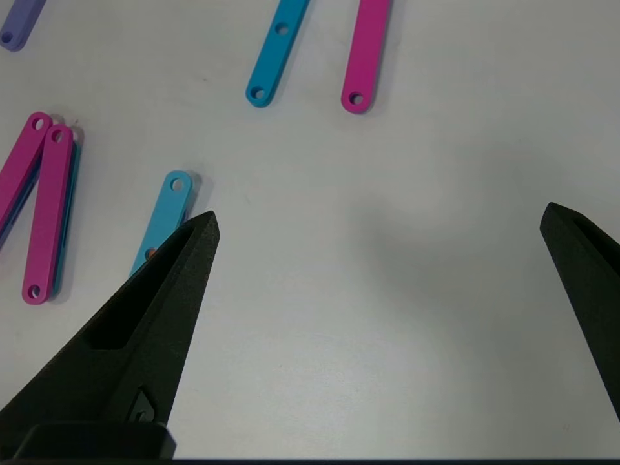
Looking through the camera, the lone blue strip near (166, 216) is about 29.1 cm away.
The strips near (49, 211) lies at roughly 31.1 cm from the camera.
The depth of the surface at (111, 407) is 7.0 cm.
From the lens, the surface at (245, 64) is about 31.1 cm away.
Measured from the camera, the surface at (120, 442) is 6.3 cm away.
